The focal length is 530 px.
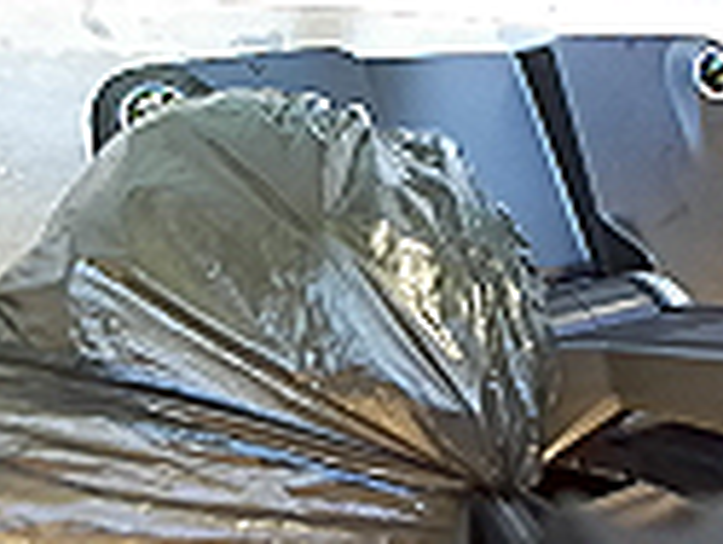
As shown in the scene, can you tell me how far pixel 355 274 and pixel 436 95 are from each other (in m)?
0.423

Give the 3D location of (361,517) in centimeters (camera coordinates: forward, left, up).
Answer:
(12.7, 0.0, -5.9)

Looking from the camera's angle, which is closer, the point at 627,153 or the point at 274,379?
the point at 274,379

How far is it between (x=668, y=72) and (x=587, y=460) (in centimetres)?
44.9

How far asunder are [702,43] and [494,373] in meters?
0.582

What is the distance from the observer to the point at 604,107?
0.511 m

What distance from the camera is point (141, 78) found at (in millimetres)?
426

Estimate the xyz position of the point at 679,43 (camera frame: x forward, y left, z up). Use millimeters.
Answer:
(540, -342, 246)

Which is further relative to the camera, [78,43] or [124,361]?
[78,43]

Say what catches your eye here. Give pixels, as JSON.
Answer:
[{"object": "black trash bag", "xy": [245, 274]}]

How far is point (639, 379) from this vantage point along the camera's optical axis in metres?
0.235

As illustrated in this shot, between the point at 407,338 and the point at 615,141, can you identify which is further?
the point at 615,141

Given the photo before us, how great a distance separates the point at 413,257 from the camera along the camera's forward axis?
155 mm

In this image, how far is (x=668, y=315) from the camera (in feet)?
1.165

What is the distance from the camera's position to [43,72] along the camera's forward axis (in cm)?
68.1

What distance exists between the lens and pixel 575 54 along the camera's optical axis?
0.516 meters

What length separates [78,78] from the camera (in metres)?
0.687

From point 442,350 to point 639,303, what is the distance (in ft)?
0.993
